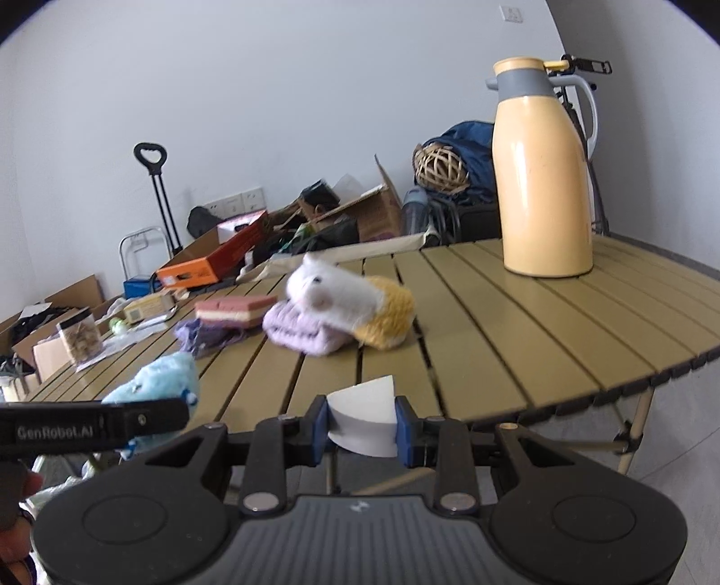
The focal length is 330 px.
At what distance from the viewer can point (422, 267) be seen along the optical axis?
561 mm

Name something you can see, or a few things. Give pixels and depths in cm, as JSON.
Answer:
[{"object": "jug", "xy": [545, 179], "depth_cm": 35.0}, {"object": "white wedge", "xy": [362, 416], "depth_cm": 12.5}]

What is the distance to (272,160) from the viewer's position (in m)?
1.136

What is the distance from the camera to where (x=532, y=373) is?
0.752 feet

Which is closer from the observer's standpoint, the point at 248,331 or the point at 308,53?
the point at 248,331

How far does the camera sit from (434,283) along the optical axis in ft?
1.546

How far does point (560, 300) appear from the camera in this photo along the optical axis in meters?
0.334

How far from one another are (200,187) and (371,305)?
123.1 centimetres

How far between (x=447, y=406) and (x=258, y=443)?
0.541ft

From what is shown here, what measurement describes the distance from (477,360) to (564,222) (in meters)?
0.254

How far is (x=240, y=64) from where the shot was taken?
0.965 m

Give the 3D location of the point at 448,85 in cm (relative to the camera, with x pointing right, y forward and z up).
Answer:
(32.8, 100.8, 91.0)

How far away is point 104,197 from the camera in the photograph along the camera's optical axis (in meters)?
1.140

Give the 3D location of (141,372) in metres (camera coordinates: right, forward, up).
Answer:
(-0.141, 0.178, -0.031)

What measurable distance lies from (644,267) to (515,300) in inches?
10.03

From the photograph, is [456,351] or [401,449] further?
[456,351]

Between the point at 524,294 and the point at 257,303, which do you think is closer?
the point at 524,294

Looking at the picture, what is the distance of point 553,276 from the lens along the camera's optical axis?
39.8cm
